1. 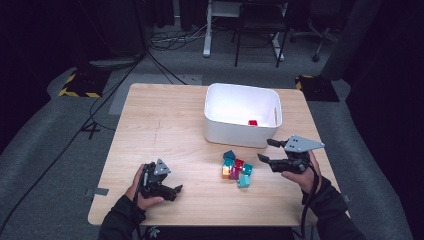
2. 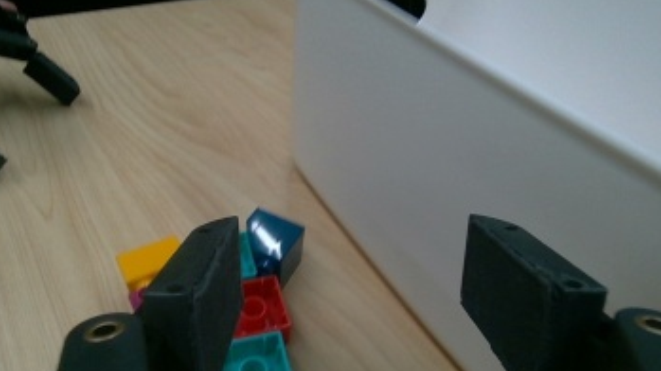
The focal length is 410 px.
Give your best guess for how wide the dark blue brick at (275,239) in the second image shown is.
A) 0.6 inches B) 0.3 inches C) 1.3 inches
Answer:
C
